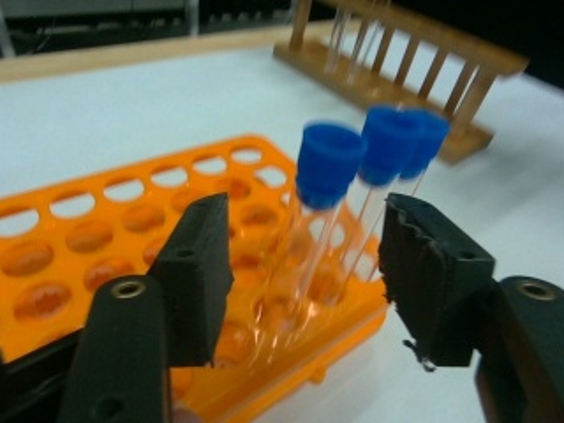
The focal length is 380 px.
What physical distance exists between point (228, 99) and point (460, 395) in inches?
11.39

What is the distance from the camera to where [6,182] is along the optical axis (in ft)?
0.762

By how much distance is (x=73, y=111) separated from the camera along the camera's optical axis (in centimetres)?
30.0

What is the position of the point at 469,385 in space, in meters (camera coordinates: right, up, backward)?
(0.089, -0.083, -0.184)

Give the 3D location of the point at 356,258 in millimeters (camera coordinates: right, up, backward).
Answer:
(27, -17, -138)

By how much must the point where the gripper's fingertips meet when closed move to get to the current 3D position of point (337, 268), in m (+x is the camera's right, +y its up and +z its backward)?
(0.014, -0.014, -0.030)

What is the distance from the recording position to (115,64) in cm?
41.3

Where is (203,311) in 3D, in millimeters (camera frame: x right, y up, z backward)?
(-16, -20, -76)

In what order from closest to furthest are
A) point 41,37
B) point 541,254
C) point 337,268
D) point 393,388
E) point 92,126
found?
point 337,268, point 393,388, point 541,254, point 92,126, point 41,37

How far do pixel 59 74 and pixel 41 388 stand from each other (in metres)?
0.406

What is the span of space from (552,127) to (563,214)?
165 millimetres

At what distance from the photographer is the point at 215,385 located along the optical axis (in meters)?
0.118

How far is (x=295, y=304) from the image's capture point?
0.137 m

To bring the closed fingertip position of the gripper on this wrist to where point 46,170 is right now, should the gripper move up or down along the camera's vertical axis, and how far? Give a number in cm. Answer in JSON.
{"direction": "up", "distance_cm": 3.5}

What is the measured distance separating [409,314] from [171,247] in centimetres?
5.6

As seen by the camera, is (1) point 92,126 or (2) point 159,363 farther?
(1) point 92,126

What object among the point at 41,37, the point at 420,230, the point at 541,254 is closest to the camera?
the point at 420,230

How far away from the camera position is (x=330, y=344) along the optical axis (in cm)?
14.1

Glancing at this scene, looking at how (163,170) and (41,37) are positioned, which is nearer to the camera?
(163,170)

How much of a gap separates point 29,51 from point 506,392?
2.068m

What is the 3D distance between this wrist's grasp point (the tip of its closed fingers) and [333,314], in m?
0.045

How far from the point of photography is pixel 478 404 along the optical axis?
0.580 feet

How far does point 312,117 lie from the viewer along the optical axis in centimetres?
35.1

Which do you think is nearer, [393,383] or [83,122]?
[393,383]

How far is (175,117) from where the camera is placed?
12.49 inches

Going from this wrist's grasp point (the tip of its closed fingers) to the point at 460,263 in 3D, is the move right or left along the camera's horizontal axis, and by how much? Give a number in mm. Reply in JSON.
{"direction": "right", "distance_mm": 27}

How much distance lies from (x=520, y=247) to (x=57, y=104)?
36.4 cm
